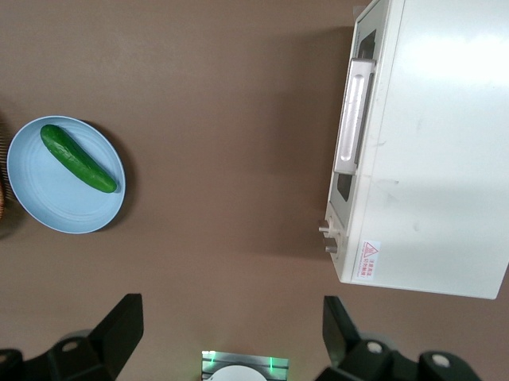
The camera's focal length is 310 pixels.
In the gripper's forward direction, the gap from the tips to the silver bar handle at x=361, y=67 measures 20.9 cm.
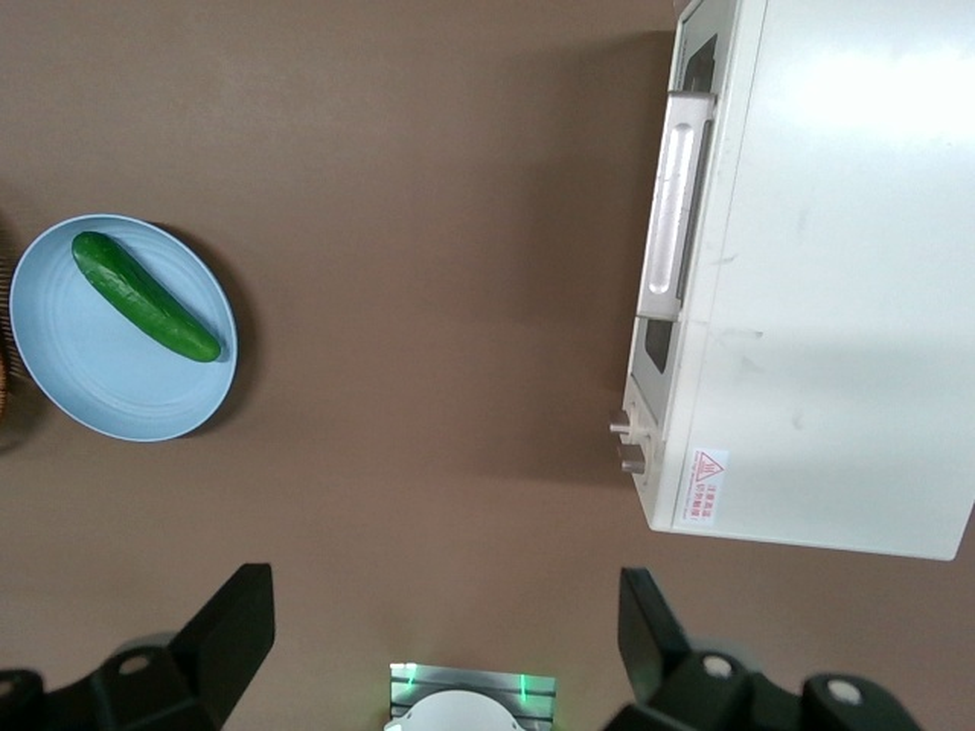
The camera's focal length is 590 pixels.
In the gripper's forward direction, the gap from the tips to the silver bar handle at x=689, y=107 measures 20.1 cm.
